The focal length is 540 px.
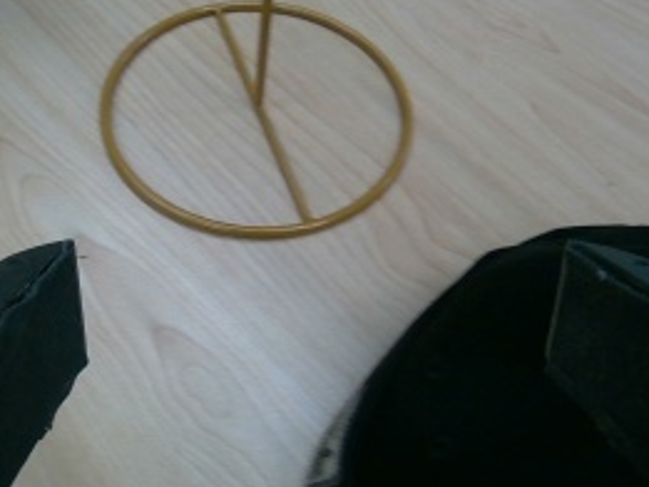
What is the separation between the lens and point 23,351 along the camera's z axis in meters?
0.068

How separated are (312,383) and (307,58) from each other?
180mm

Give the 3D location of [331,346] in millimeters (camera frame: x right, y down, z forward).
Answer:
(2, 41, 220)

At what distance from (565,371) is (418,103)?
8.86 inches

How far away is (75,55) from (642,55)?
32.9 cm

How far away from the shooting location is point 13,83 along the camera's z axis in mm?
261

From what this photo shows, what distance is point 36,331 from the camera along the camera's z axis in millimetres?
71

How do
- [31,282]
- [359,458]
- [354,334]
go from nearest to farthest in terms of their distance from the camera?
[31,282], [359,458], [354,334]

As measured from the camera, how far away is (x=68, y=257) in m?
0.081

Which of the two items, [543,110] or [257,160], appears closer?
[257,160]

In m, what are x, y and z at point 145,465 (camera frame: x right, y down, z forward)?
(-0.063, 0.078, 0.187)

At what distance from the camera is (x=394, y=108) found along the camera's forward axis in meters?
0.289

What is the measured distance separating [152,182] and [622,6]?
1.049ft

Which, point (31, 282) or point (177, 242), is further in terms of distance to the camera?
point (177, 242)

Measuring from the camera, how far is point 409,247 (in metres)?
0.248

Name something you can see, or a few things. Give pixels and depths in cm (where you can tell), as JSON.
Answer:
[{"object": "cap", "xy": [491, 426], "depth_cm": 15.7}, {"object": "round base ring", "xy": [257, 118]}]

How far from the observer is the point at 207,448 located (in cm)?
19.3

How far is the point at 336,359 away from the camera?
21.7 centimetres
